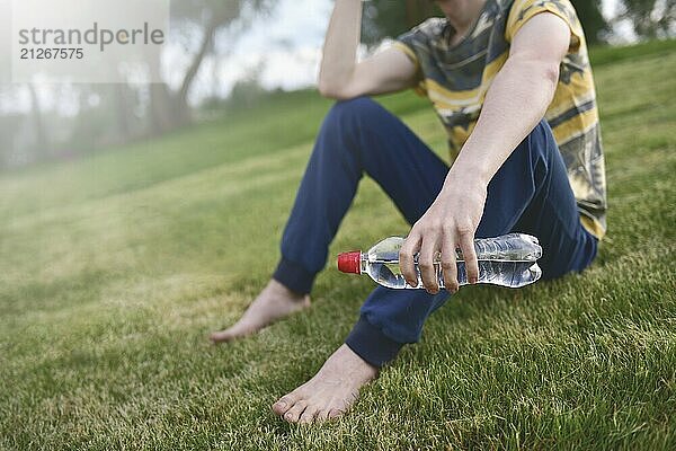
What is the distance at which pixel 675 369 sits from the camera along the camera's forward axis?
101cm

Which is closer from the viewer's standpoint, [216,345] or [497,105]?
[497,105]

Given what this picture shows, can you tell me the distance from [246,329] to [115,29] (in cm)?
444

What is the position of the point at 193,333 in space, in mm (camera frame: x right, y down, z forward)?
(-379, 281, 1835)

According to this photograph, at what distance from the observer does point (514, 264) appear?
1.28 metres

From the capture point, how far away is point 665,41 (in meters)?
7.55

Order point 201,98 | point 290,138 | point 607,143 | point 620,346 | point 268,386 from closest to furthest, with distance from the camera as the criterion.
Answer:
1. point 620,346
2. point 268,386
3. point 607,143
4. point 290,138
5. point 201,98

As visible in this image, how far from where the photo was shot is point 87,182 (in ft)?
29.8

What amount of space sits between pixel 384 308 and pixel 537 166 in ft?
1.15

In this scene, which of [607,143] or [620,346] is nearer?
[620,346]

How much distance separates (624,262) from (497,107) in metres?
0.65

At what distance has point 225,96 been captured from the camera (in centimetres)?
1261

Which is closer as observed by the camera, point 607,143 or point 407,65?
point 407,65

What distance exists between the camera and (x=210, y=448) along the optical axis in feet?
3.57

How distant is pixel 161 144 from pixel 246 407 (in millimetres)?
10825

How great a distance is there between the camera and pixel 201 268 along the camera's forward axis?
2961 mm

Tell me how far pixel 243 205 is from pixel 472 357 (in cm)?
342

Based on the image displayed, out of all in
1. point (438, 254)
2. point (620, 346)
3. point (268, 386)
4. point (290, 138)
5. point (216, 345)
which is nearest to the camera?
point (438, 254)

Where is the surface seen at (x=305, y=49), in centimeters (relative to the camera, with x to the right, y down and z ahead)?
(-48, -265, 1055)

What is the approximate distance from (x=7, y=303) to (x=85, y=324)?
748mm

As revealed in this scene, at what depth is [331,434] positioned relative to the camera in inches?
41.7

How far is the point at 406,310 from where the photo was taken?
1181 millimetres

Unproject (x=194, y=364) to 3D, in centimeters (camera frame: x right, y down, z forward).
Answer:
(-31, 30, 154)
